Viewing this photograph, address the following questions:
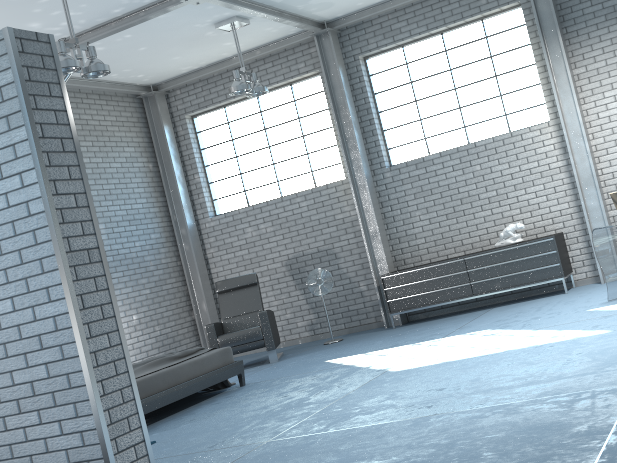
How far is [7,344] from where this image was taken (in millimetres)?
4596

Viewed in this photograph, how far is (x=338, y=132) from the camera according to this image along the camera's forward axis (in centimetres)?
1137

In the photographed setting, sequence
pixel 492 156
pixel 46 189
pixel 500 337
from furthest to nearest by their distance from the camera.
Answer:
pixel 492 156
pixel 500 337
pixel 46 189

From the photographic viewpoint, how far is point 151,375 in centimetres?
793

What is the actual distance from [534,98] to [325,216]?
3.16 metres

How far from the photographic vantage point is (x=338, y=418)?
19.3 ft

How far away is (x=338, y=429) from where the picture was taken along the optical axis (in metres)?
5.50

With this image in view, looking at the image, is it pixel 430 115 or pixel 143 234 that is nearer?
pixel 430 115

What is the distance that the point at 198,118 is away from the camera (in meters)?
12.9

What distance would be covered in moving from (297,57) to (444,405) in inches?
292

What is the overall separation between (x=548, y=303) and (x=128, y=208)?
5.72m

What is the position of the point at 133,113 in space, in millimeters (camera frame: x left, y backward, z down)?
(2424, -12609, -1645)

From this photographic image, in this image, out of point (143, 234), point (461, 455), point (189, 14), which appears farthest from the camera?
point (143, 234)

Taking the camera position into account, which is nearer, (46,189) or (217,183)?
(46,189)

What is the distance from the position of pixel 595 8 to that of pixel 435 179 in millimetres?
2812

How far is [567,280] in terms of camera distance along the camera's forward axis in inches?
412

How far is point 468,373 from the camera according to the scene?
6300mm

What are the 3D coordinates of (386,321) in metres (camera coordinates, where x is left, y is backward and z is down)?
(-1.00, -11.30, 1.15)

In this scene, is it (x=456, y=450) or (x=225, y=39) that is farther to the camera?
(x=225, y=39)

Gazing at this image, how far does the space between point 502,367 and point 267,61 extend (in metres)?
7.03

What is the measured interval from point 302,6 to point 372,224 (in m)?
2.85

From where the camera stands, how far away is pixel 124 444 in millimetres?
4468

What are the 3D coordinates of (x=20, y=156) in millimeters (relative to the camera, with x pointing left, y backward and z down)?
(1396, -4460, -366)
